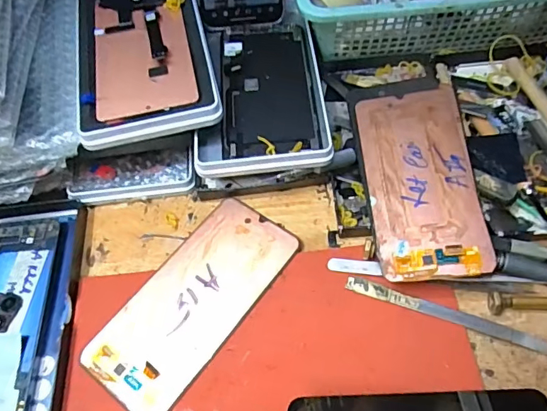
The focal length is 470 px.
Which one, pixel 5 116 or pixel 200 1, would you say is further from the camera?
pixel 200 1

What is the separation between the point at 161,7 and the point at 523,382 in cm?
37.3

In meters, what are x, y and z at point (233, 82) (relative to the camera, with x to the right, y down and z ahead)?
(-0.032, -0.098, 0.375)

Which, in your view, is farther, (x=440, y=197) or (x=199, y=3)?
(x=199, y=3)

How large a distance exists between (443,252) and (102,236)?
0.796 ft

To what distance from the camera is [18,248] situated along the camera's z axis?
348mm

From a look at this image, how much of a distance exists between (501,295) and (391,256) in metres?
0.073

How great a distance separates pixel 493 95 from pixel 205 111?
24.0 centimetres

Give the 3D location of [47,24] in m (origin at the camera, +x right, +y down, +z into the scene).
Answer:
(-0.176, -0.142, 0.368)

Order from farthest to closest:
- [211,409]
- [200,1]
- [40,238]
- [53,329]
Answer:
[200,1] > [40,238] > [53,329] > [211,409]

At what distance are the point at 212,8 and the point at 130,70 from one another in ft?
0.339

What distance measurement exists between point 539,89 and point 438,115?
104 millimetres

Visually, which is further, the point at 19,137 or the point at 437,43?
the point at 437,43

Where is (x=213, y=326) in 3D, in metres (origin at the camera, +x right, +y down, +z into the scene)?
(-0.039, 0.079, 0.305)

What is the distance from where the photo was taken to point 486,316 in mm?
301

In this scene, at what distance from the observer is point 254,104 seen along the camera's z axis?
365mm

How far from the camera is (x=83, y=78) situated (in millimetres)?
341

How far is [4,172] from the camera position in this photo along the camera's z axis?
0.325m

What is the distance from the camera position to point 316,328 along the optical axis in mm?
301

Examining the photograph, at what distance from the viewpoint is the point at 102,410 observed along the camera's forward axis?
28.3 centimetres

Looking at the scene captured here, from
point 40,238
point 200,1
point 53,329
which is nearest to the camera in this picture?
point 53,329

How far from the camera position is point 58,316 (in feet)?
1.044

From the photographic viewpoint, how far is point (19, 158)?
0.323 m
